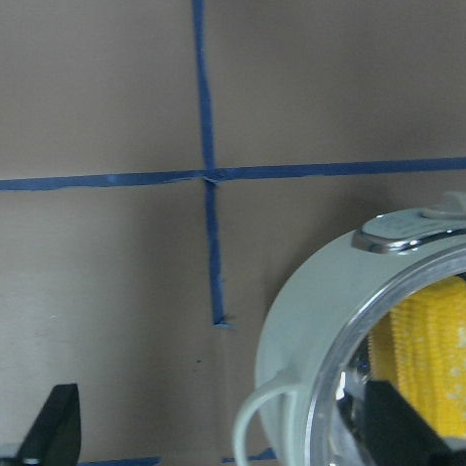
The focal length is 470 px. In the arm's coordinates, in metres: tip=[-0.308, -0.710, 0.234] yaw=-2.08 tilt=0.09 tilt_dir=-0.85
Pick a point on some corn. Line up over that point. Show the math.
Corn: at (424, 344)
Going straight down, the gripper lands at: (190, 286)
Offset right in the image ≈ 0.161 m
Offset up in the image ≈ -0.035 m
Image right, in the arm's axes = (cos(yaw), sin(yaw)) = (cos(-2.08), sin(-2.08)) = (-0.487, -0.873)
Image up, in the arm's axes = (-sin(yaw), cos(yaw)) = (0.873, -0.487)
Move = offset right · image right + offset up · image up = 0.161 · (-0.487, -0.873) + (-0.035) · (0.873, -0.487) = (-0.109, -0.124) m
New position = tip + move = (-0.308, -0.710) + (-0.109, -0.124) = (-0.417, -0.834) m
Length of the move = √((-0.109)² + (-0.124)²) = 0.165 m
Lined up before moving (within 0.02 m)? 0.165 ≥ 0.02, so no
